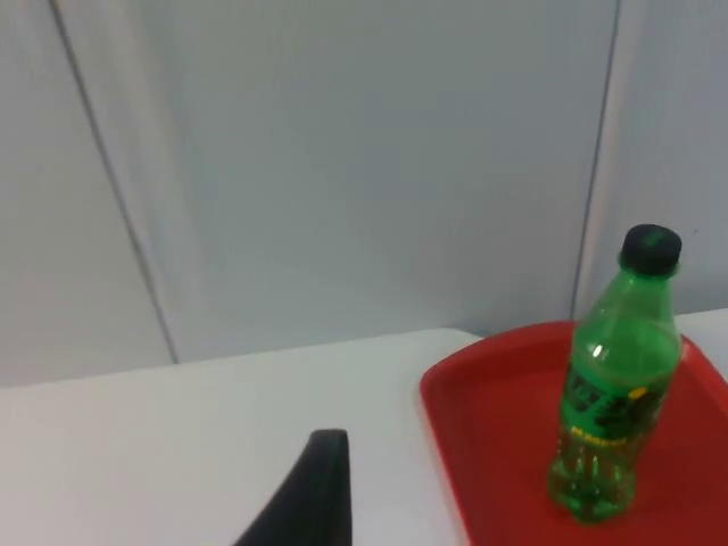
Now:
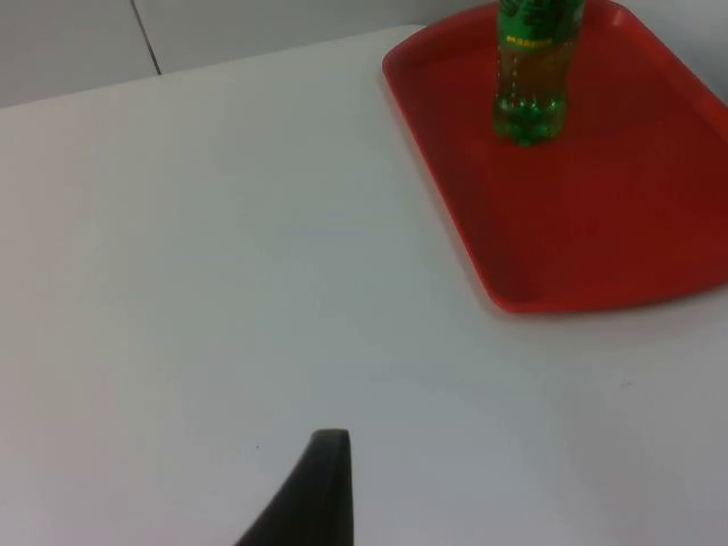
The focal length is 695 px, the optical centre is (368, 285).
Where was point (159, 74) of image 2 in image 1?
[174, 363]
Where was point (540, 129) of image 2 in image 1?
[604, 504]
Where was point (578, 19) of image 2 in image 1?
[658, 417]
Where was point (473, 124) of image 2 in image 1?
[522, 480]
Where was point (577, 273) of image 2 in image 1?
out of view
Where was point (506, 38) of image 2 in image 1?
[571, 427]
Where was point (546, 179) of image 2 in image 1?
out of view
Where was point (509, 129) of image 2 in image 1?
[565, 503]
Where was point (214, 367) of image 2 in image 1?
out of view
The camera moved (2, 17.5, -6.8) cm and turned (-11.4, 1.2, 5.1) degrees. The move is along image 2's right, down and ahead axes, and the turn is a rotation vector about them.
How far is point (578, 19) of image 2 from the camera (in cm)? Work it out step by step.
Match in image 1: (658, 417)
Lens distortion: small
Corrected for the turn = (658, 417) rotated by (11.4, -1.2, -5.1) degrees = (641, 252)
Disparity in y = 252 − 19 = 233 px
Pixels from centre = 252 − 285 = -33 px
Depth = (focal length × move down − pixels from centre × move ahead) / disparity = (695 × 17.5 − (-33) × (-6.8)) / 233 = (12162.5 − 224.4) / 233 = 11938.1 / 233 = 51.2 cm
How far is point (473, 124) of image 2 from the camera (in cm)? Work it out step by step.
Match in image 1: (522, 480)
Lens distortion: small
Corrected for the turn = (522, 480) rotated by (11.4, -1.2, -5.1) degrees = (512, 323)
Disparity in y = 323 − 124 = 199 px
Pixels from centre = 323 − 285 = 38 px
Depth = (focal length × move down − pixels from centre × move ahead) / disparity = (695 × 17.5 − 38 × (-6.8)) / 199 = (12162.5 − (-258.4)) / 199 = 12420.9 / 199 = 62.4 cm
